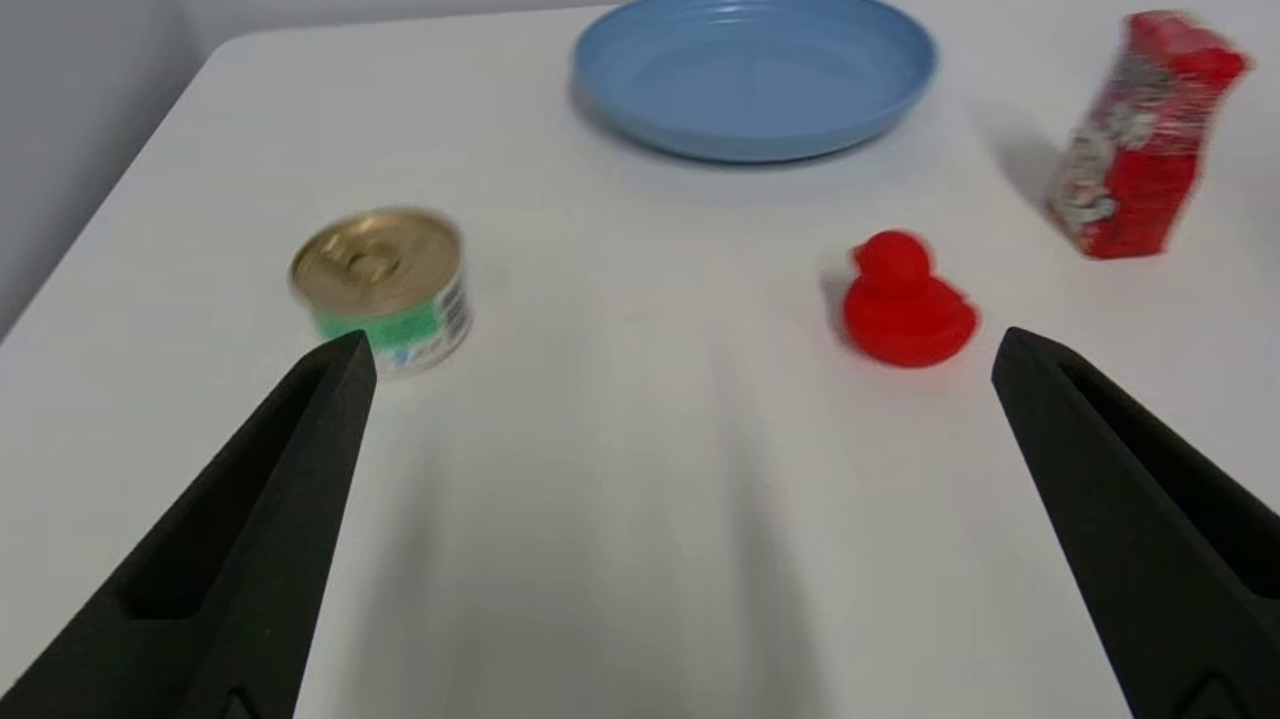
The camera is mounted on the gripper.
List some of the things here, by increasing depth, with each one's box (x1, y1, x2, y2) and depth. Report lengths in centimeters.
- red rubber duck: [843, 230, 979, 368], 30.3 cm
- tin can: [291, 208, 470, 378], 31.3 cm
- red carton: [1046, 10, 1249, 259], 32.4 cm

